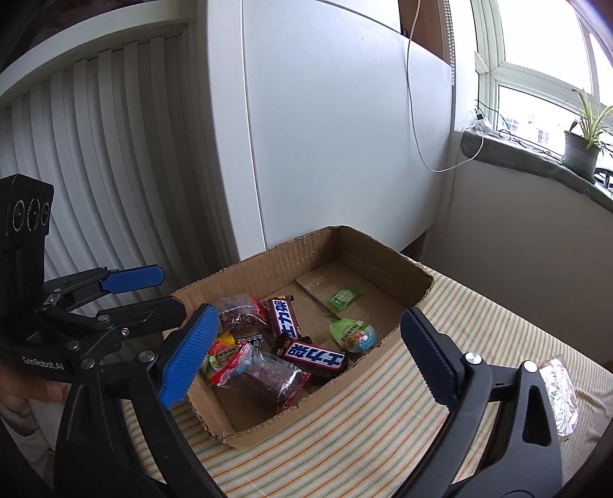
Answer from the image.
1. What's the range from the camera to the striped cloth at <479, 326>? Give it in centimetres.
The striped cloth at <479, 326> sits about 22.6 centimetres away.
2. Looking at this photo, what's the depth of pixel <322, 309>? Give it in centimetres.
I'd say 27.4 centimetres.
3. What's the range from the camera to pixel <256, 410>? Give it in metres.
Depth: 0.170 metres.
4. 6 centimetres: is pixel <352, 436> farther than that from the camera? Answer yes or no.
yes
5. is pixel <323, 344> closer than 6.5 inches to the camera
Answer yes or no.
no
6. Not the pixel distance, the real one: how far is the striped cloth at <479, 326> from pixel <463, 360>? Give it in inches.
Best guess: 9.4 inches.
